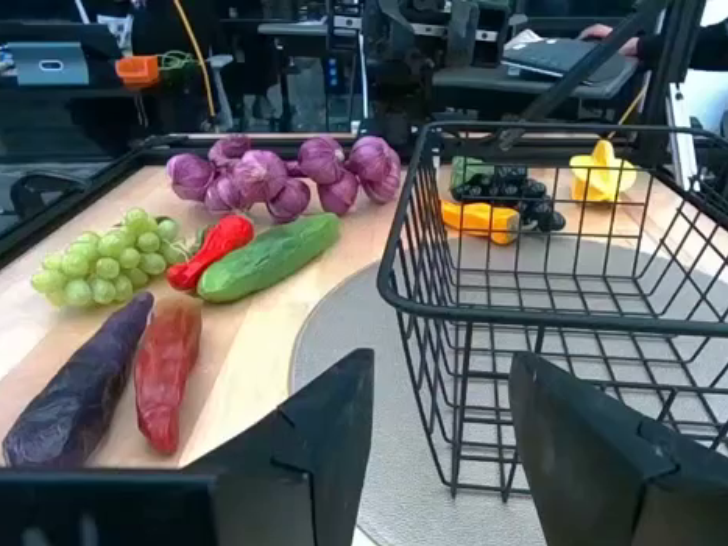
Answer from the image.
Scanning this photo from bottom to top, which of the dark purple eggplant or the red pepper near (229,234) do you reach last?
the red pepper
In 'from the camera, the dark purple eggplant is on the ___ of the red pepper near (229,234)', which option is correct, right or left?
left
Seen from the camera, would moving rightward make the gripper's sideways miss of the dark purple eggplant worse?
yes
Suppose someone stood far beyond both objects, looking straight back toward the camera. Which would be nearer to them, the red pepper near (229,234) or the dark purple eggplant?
the red pepper
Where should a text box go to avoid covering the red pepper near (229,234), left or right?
right
